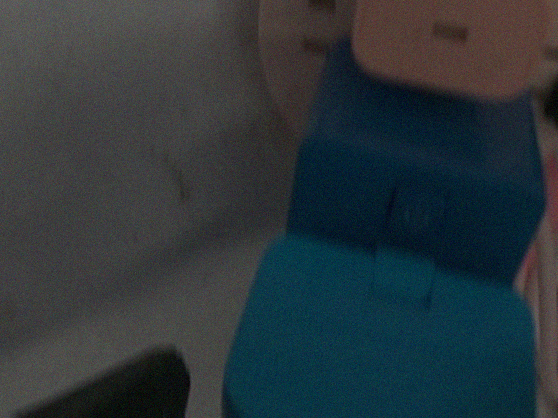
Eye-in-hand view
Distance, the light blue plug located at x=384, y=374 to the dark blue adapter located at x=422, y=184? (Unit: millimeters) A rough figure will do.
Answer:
42 millimeters
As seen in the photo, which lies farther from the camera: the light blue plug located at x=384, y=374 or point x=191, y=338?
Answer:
Point x=191, y=338
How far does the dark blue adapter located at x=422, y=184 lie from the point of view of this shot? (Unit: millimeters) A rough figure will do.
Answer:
145 millimeters
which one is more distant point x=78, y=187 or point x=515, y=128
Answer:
Point x=78, y=187
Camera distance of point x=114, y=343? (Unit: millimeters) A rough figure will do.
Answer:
222 millimeters
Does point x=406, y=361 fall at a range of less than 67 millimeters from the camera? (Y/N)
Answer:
N
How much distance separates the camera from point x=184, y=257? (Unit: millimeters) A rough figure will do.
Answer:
230 millimeters
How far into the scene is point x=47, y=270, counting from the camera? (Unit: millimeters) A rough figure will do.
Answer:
211 millimeters
